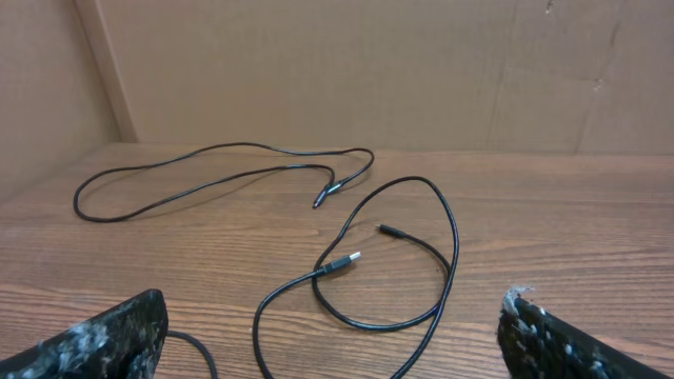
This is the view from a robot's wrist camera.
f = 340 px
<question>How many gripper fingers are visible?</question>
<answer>Two gripper fingers are visible.</answer>
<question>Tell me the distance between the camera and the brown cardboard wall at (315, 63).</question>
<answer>Approximately 566 millimeters</answer>
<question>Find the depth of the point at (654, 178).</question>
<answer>Approximately 491 millimeters</answer>
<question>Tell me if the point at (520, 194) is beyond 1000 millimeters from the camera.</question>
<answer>No</answer>
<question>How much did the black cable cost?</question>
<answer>Can't tell from a photo.</answer>
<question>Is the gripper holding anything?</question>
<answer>No, nothing is held between its fingers.</answer>
